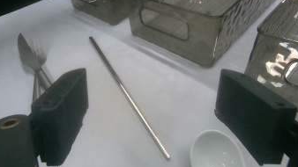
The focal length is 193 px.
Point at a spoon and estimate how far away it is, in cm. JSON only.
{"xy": [216, 155], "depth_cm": 16.2}
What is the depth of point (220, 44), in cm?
23.7
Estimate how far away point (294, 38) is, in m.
0.275
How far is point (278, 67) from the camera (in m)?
0.179
